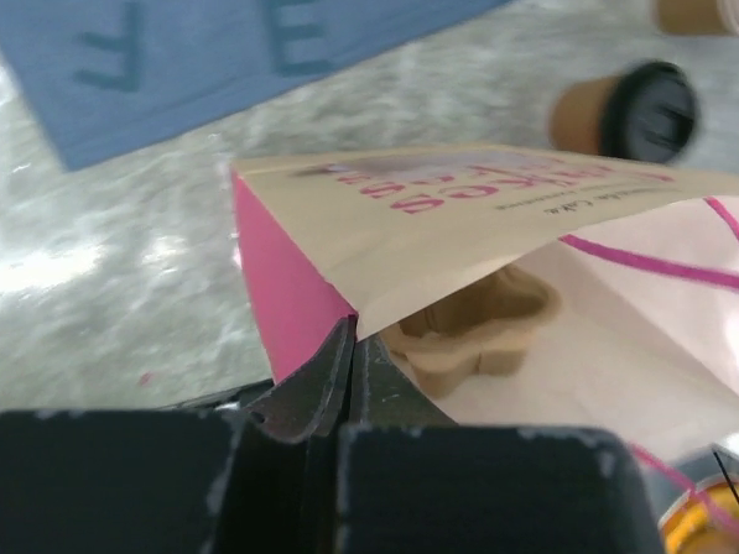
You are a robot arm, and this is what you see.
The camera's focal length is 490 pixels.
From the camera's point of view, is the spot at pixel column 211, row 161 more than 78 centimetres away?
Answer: No.
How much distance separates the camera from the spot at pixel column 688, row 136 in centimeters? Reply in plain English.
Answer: It's roughly 36.5 centimetres from the lens.
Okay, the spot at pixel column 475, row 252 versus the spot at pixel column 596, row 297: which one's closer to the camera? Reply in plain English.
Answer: The spot at pixel column 475, row 252 is closer.
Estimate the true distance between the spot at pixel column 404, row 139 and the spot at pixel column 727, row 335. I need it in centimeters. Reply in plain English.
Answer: Best guess: 26.4 centimetres.
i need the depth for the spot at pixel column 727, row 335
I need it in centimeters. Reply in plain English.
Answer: Roughly 23.7 centimetres from the viewpoint.
